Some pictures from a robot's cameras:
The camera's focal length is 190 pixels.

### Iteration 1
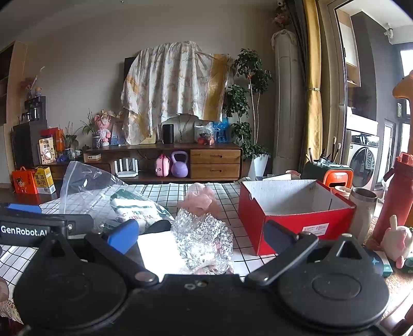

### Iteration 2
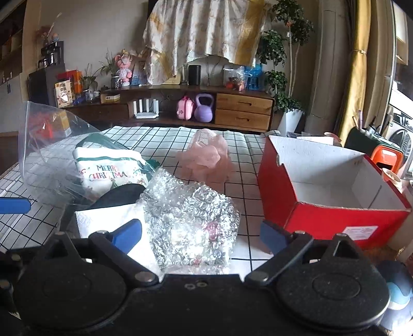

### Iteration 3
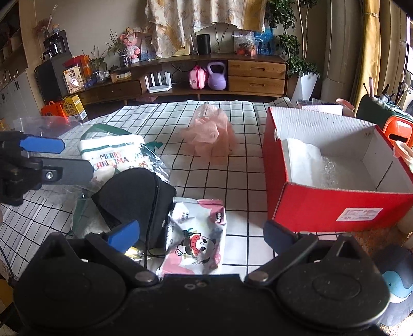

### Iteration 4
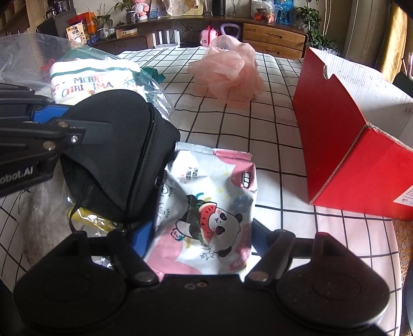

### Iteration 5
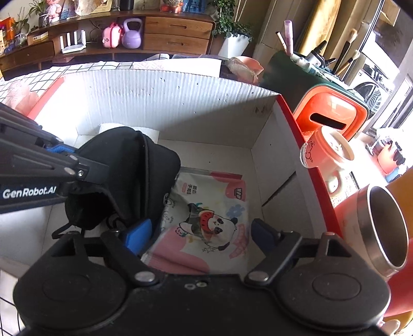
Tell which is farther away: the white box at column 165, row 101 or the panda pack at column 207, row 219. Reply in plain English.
I'd go with the white box.

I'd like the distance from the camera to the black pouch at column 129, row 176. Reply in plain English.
The black pouch at column 129, row 176 sits about 0.16 m away.

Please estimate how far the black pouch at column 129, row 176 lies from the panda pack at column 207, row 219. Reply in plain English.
Close to 0.08 m.

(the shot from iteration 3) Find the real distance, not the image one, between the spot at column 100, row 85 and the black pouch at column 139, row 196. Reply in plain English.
My estimate is 1.98 m.

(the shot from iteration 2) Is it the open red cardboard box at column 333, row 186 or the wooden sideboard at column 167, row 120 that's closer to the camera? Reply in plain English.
The closer one is the open red cardboard box.

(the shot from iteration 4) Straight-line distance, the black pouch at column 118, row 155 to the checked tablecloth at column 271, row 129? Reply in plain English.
Approximately 0.19 m.

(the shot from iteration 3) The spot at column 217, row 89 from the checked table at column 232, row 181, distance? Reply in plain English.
Close to 1.42 m.

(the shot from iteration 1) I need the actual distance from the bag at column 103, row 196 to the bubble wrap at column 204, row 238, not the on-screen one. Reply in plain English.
Somewhere around 0.23 m.

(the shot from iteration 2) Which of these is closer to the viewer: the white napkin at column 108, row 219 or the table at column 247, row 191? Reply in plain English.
The white napkin is the nearer one.

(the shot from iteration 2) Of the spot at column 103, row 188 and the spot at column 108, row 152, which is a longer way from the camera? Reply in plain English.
That would be the spot at column 108, row 152.

